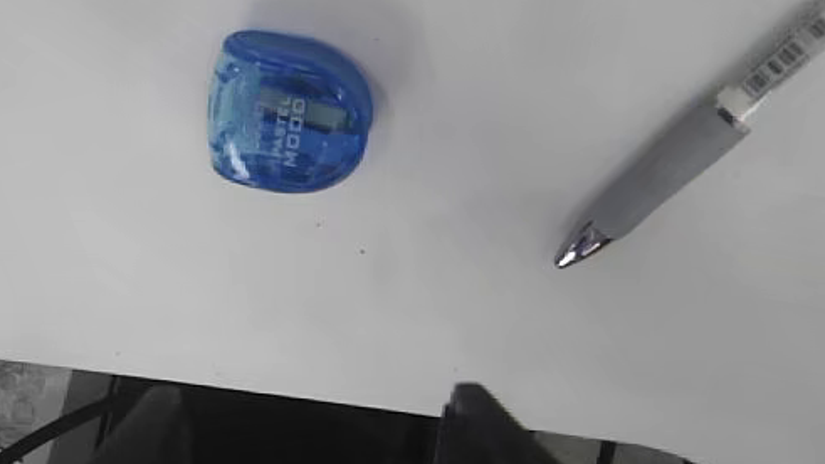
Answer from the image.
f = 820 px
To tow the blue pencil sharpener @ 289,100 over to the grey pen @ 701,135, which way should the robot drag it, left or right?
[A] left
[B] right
[B] right
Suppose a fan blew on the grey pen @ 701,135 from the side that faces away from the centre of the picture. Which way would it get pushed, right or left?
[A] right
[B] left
[B] left
